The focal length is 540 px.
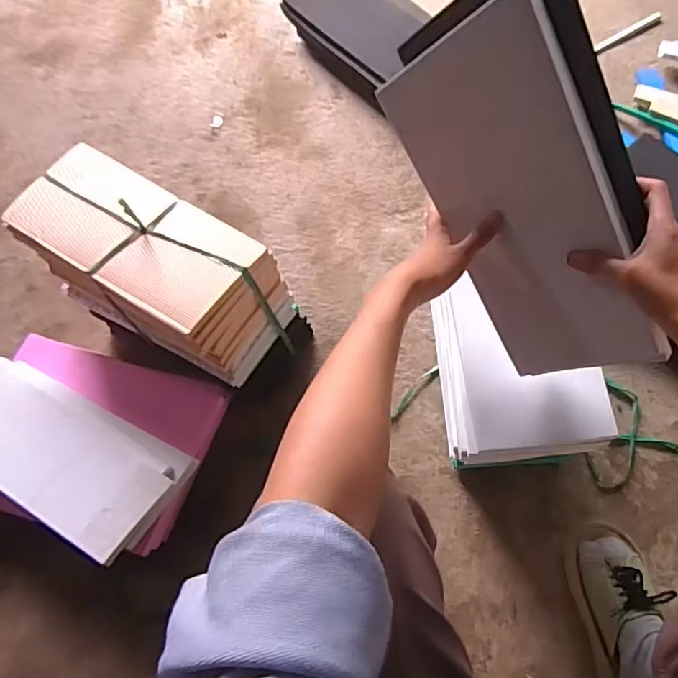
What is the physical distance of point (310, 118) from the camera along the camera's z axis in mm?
1096

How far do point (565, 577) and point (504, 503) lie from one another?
4.90 inches

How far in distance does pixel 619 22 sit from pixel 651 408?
2.675ft

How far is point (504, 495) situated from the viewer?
27.21 inches

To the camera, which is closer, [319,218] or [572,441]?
[572,441]

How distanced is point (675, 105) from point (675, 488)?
696 mm

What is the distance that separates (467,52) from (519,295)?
193mm

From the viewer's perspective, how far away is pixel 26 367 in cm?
80.5

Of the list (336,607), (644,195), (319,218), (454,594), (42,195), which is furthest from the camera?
(319,218)

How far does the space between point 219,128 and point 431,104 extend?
746 mm

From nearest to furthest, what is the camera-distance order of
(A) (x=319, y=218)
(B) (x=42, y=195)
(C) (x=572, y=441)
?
(C) (x=572, y=441) < (B) (x=42, y=195) < (A) (x=319, y=218)

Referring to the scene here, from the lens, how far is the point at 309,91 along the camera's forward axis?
1128mm

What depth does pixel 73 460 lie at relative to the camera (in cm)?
71.6

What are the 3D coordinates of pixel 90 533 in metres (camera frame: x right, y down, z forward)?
(-0.265, 0.224, 0.661)

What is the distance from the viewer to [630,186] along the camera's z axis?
40.1cm

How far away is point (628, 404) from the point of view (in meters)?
0.72

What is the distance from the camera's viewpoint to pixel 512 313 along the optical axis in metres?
0.50

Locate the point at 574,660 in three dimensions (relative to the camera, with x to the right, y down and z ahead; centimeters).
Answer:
(29.2, 40.2, 58.3)

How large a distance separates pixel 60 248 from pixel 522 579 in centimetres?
67.7

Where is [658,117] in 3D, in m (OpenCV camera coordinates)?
(0.571, -0.390, 0.921)

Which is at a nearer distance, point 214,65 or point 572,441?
point 572,441

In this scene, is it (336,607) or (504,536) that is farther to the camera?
(504,536)

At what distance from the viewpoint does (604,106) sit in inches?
15.50
